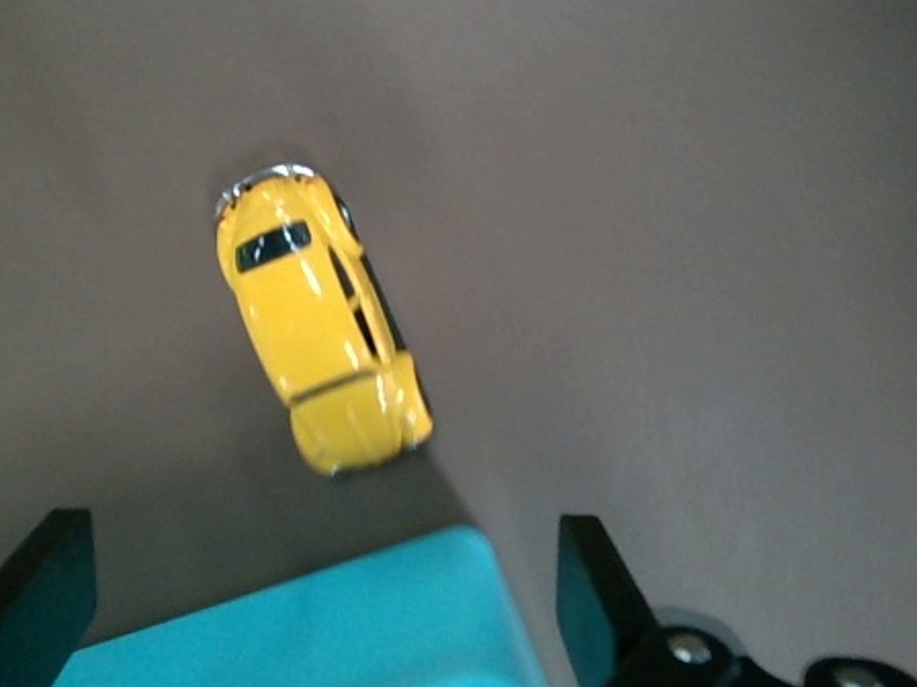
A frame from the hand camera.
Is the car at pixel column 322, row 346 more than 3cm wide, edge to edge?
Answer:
Yes.
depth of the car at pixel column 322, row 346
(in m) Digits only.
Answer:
0.254
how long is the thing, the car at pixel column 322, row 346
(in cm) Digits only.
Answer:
10.6
